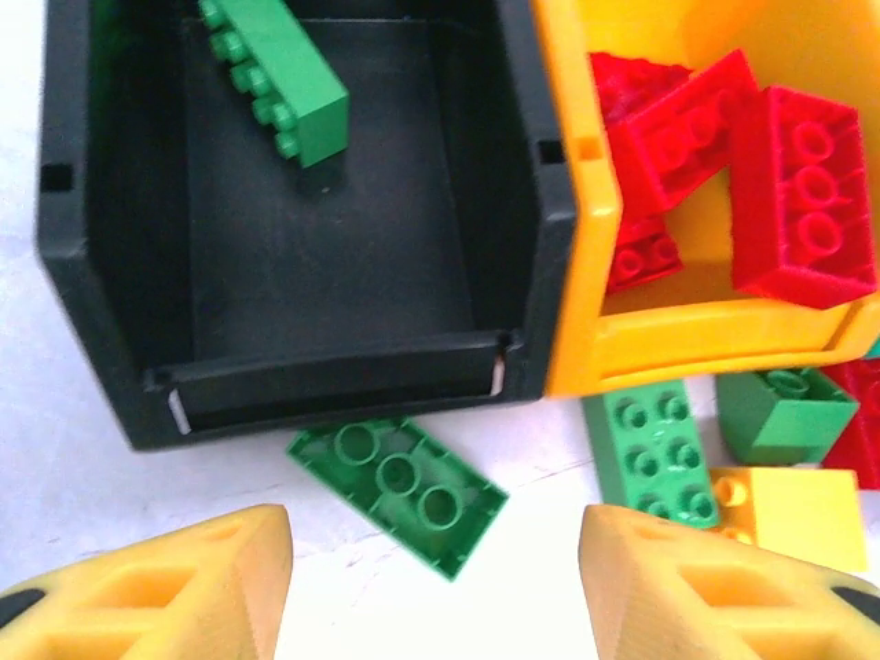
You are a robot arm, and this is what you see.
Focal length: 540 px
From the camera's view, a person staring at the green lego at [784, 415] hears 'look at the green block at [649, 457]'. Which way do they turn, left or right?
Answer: Left
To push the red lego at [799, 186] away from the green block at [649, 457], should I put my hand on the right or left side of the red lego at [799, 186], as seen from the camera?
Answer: Left
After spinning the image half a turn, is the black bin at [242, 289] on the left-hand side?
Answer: No
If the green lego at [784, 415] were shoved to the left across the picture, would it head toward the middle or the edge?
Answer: The middle
